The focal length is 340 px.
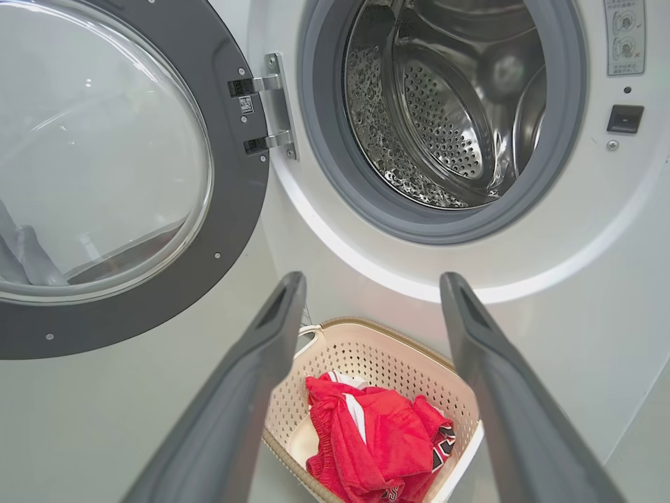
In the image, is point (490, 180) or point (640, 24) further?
point (490, 180)

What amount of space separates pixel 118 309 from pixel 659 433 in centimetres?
78.9

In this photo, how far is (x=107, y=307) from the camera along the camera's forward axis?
0.407 m

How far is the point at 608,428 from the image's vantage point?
37.2cm

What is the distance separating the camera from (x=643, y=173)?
0.869 ft

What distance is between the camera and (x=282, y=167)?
53.8 cm

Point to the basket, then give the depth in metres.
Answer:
(394, 349), 0.525 metres

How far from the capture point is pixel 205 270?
47.0 cm

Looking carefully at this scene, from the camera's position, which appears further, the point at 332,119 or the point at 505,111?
the point at 505,111

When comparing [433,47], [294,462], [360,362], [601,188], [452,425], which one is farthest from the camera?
[433,47]

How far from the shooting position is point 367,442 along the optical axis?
0.406 metres

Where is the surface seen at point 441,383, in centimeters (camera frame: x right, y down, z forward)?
(15.6, 19.4, 47.5)

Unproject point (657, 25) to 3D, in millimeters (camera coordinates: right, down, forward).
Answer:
(232, -164, 228)

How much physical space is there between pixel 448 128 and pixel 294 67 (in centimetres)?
43.2

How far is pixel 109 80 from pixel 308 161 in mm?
242

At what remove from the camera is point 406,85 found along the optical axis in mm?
773

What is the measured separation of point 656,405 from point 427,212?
1.664 feet

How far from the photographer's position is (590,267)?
1.015 feet

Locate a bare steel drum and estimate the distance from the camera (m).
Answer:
(443, 112), 0.751 m
